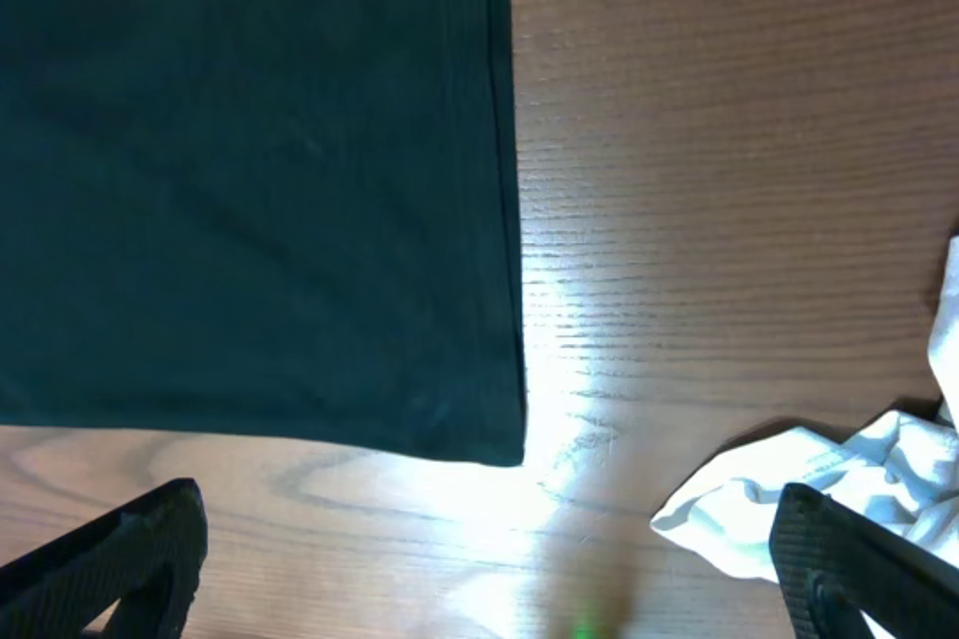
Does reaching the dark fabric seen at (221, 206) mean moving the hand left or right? left
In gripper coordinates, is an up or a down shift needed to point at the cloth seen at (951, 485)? down
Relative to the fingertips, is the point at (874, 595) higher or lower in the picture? Lower.
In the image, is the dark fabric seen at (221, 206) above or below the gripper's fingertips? Above.
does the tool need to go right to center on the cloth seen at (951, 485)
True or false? True.
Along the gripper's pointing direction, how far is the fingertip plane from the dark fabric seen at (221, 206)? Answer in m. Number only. 0.18
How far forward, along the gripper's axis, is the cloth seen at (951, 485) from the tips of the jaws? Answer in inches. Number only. 4
